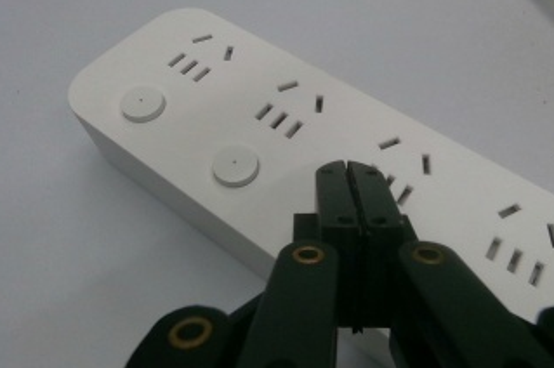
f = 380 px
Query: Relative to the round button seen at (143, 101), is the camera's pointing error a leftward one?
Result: no
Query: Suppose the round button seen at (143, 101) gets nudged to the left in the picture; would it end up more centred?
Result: no
